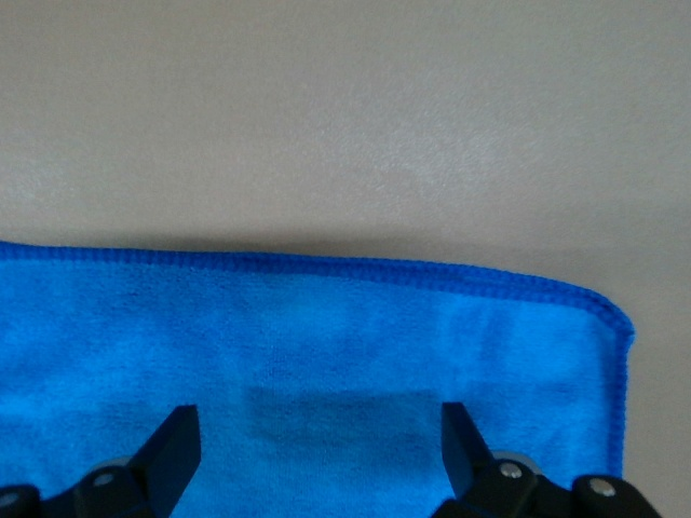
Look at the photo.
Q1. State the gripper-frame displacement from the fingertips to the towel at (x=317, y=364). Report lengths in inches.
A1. 0.0 inches left, 0.8 inches up and 0.1 inches back to reach the towel.

